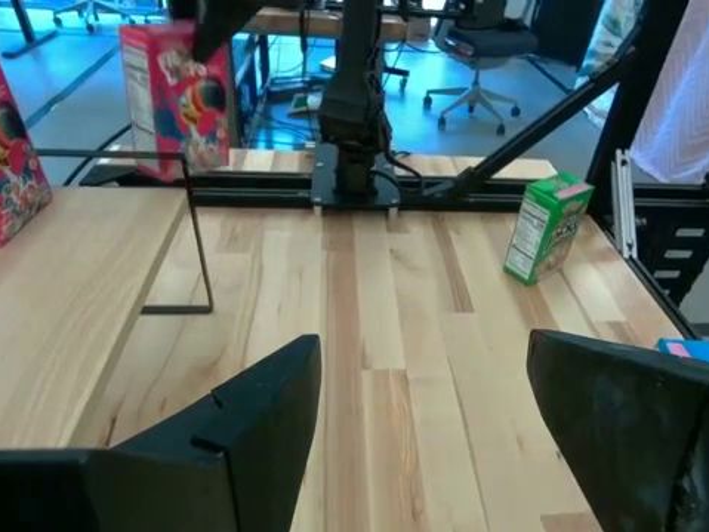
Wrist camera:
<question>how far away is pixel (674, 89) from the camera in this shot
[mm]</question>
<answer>Estimated at 3086 mm.</answer>
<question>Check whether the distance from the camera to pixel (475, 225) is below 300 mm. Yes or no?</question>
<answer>No</answer>
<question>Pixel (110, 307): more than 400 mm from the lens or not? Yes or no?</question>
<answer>No</answer>
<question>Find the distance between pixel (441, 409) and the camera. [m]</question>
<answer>Depth: 0.436 m.</answer>
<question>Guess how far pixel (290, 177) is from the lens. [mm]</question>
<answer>Estimated at 731 mm.</answer>
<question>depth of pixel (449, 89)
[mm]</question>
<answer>Depth: 3681 mm.</answer>
